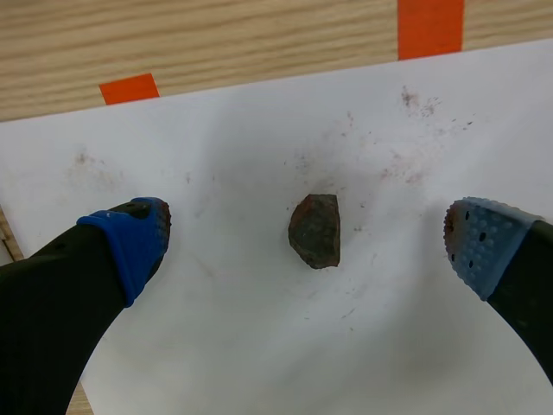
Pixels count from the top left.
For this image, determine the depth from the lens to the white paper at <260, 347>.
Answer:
About 15.9 centimetres
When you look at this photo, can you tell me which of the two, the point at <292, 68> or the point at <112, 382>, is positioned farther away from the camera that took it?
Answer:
The point at <112, 382>
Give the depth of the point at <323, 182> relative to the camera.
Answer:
About 12.8 centimetres
